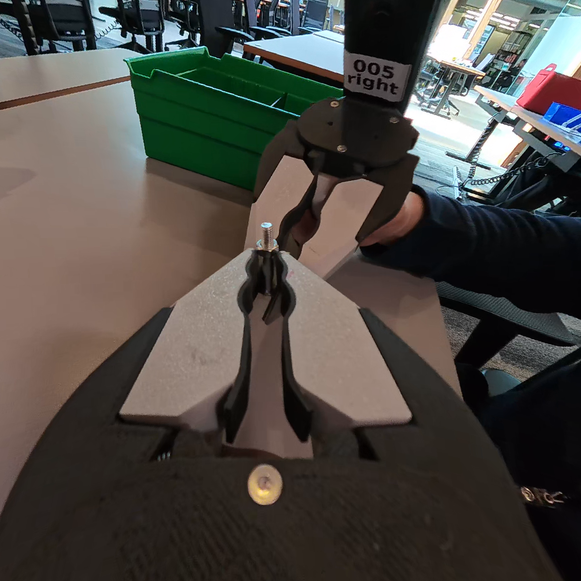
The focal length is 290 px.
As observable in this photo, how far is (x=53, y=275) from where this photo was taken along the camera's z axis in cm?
20.6

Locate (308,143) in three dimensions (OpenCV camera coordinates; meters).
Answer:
(0.010, -0.093, 0.182)

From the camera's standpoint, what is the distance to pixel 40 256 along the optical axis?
0.700 ft

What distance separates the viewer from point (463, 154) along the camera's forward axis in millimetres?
3881

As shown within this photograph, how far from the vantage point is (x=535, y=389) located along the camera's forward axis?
349 millimetres

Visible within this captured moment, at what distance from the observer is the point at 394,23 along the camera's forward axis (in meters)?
0.138

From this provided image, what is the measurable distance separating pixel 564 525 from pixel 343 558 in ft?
1.068

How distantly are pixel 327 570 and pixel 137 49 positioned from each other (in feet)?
14.687

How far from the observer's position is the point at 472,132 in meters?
4.747

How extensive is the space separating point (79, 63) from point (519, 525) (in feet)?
2.751

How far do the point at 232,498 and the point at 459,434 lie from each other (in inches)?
1.88

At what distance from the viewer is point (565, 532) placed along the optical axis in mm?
253

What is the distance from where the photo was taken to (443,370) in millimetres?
252

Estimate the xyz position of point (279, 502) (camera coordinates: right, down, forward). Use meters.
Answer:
(-0.002, 0.034, 0.049)

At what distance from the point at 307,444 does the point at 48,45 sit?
352.4 cm

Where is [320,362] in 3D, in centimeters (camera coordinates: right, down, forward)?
(0.7, 1.8, 7.8)

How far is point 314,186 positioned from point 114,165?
28.4 centimetres

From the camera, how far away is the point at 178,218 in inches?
11.48
